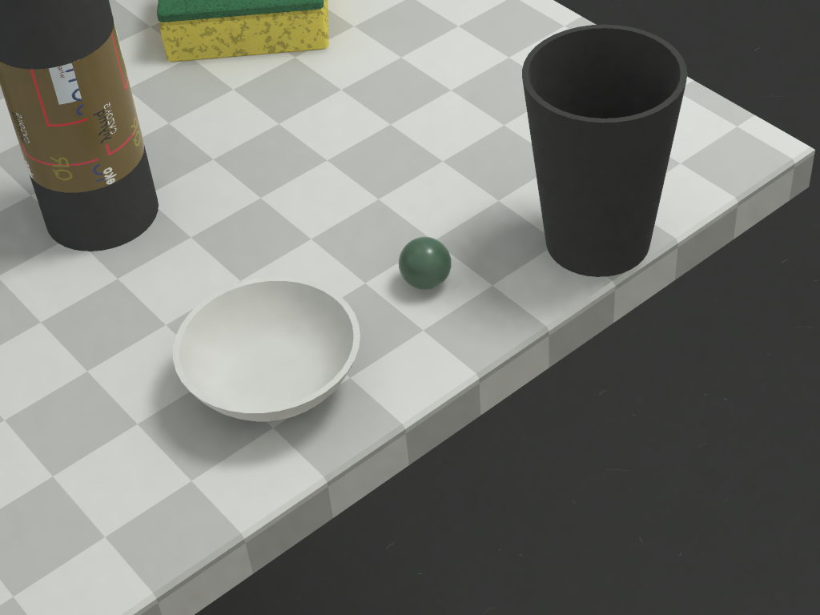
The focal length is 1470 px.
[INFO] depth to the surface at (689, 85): 824 mm.
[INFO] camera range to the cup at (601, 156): 655 mm.
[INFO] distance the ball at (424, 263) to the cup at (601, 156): 103 mm.
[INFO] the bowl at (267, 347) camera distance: 695 mm.
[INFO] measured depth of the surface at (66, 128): 700 mm.
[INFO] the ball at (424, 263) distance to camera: 703 mm.
